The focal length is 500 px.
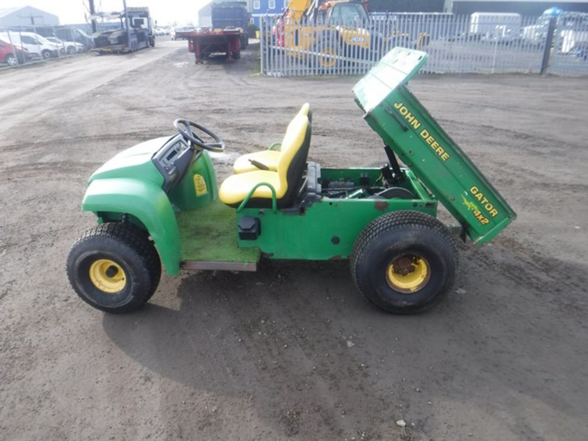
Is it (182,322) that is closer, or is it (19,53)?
(182,322)

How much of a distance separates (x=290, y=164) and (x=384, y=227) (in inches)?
32.3

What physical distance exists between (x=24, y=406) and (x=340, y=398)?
6.15 feet

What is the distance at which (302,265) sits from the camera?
449 cm

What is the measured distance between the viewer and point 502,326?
362cm

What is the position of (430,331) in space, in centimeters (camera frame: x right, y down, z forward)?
(98, 79, 357)

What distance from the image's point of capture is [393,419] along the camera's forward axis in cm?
281

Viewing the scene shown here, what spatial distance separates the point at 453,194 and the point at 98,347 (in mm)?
2738

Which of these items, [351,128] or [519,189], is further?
[351,128]

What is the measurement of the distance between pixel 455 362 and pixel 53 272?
347cm

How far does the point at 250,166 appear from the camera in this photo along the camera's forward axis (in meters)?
4.53

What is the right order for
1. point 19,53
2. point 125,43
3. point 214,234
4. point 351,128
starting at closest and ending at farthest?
point 214,234 < point 351,128 < point 19,53 < point 125,43

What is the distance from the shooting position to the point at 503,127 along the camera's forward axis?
9.48m

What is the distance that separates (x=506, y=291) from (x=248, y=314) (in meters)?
2.10

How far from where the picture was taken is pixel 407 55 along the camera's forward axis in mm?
3785

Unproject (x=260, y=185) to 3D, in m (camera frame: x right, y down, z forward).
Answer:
(-0.25, -0.26, 3.69)

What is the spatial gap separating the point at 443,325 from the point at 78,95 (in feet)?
41.7

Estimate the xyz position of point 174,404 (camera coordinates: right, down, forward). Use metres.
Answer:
(-0.71, 1.09, 2.95)

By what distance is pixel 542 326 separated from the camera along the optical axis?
11.8 ft

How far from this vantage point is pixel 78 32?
31.5 meters

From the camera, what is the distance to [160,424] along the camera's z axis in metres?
2.81

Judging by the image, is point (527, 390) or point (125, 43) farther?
point (125, 43)

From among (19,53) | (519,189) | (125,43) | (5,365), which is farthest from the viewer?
(125,43)
